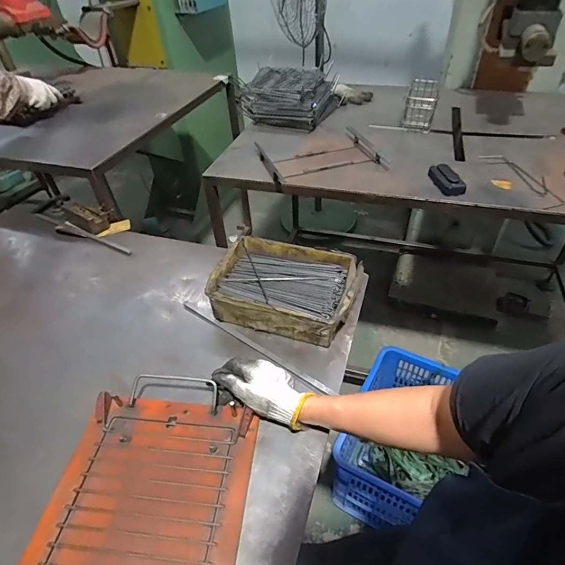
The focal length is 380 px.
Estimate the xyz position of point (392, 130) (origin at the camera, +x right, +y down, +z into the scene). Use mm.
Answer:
(314, -434, 1093)

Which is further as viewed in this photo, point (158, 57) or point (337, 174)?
point (158, 57)

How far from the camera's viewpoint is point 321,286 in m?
0.688

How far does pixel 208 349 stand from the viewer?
67.1cm

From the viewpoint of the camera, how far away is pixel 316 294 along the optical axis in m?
0.678

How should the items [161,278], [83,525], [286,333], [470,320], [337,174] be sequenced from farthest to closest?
[470,320]
[337,174]
[161,278]
[286,333]
[83,525]

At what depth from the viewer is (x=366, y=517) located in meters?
1.051

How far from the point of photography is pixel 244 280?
2.336 feet

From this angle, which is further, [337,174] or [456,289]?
[456,289]

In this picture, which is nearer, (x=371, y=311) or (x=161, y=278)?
(x=161, y=278)

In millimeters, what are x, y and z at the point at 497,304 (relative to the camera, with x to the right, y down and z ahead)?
(892, 91, 1576)

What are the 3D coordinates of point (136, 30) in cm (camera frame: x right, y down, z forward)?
(-63.9, -110.1, 169.7)

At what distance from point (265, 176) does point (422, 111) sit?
51.6 cm

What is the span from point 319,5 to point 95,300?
4.474 feet

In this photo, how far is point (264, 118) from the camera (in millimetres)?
1153

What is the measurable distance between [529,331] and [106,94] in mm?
1774

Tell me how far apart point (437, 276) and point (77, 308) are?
146.8cm

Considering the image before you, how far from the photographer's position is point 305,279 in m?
0.705

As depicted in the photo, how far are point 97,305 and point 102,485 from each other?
356 mm

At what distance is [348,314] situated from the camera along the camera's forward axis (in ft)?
2.339

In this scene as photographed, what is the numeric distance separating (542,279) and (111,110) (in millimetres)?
1819

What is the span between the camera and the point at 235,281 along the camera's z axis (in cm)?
70.9

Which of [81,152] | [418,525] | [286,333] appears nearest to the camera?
[418,525]
